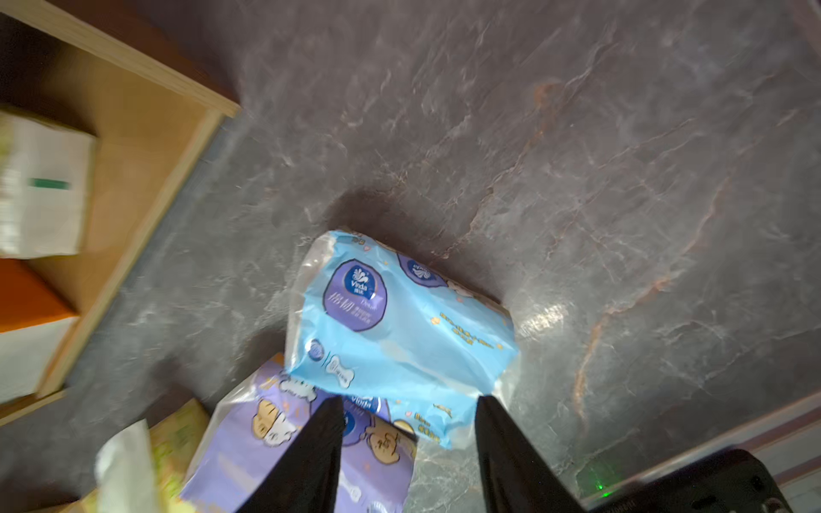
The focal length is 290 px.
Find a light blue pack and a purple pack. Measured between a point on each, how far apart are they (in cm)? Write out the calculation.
Light blue pack: pixel (394, 335), depth: about 18.2 cm
Purple pack: pixel (261, 417), depth: about 20.5 cm
Gap across the image: about 11.4 cm
Depth gap = 20.5 - 18.2 = 2.3 cm
Distance = sqrt(gap across the image^2 + depth gap^2) = sqrt(11.4^2 + 2.3^2) = 11.6 cm
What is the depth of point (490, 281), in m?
0.220
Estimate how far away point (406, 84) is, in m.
0.213
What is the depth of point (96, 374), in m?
0.276
